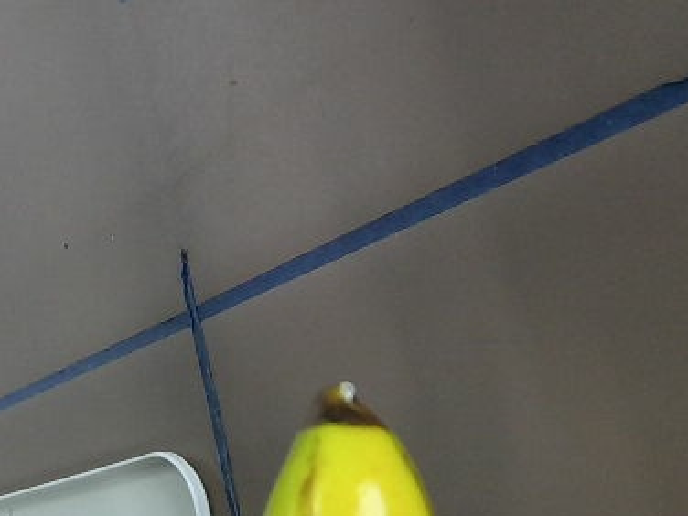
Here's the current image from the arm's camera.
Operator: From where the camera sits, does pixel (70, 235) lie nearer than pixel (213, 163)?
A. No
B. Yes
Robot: A. No
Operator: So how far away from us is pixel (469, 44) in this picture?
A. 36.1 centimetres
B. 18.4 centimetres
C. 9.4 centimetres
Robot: A. 36.1 centimetres
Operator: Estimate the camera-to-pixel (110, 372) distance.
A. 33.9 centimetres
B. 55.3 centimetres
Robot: B. 55.3 centimetres
